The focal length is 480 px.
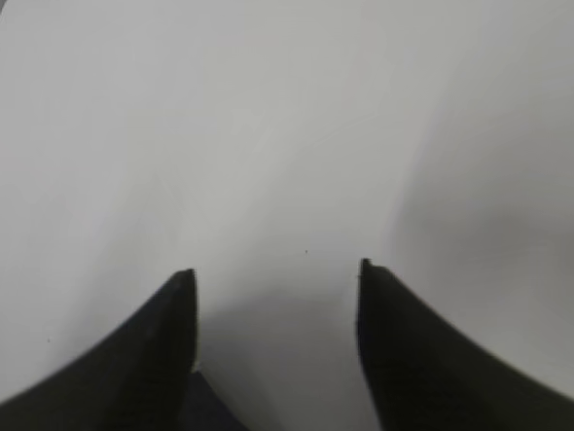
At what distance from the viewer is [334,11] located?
0.908ft

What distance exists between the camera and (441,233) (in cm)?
21.1

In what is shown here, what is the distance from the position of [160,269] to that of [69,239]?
122 millimetres

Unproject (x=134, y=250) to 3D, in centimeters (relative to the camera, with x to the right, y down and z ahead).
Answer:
(-10.8, 2.5, 34.0)

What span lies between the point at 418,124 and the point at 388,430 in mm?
160

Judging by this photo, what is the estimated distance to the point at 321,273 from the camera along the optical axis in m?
0.243

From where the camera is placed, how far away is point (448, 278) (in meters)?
0.205

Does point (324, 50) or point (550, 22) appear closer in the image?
point (550, 22)

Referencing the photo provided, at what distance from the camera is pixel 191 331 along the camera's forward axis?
0.114 metres

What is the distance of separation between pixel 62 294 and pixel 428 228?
0.299 meters

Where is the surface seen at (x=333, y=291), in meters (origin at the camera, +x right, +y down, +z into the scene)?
(0.023, 0.037, 0.237)

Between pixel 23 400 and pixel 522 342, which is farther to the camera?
pixel 522 342

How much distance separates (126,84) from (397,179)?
268mm

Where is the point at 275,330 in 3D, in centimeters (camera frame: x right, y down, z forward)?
(-0.6, 6.0, 25.4)

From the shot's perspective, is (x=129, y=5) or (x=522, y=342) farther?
(x=129, y=5)

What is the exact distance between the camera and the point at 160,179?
341 mm

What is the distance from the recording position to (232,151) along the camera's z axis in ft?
0.994

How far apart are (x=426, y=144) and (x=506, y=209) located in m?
0.047

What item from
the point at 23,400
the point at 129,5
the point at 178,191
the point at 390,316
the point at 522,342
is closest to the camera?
the point at 23,400

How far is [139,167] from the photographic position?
14.16 inches

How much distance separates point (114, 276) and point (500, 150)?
0.270 meters

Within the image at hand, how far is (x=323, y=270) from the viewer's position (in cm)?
24.3

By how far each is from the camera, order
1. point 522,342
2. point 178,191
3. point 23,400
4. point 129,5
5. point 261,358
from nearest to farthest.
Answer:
point 23,400, point 522,342, point 261,358, point 178,191, point 129,5
